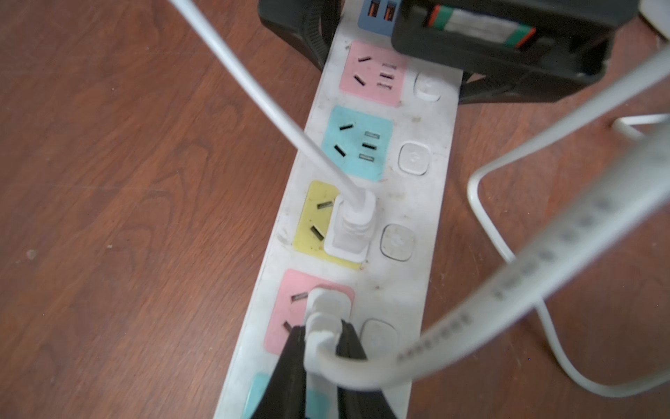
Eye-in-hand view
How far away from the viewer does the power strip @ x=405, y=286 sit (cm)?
10.7 cm.
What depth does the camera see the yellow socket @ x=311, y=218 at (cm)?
11.3 cm.
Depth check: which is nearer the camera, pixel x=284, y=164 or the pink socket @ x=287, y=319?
The pink socket @ x=287, y=319.
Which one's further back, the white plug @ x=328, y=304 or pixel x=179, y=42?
Pixel x=179, y=42.
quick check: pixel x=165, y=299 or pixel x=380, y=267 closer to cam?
Pixel x=380, y=267.
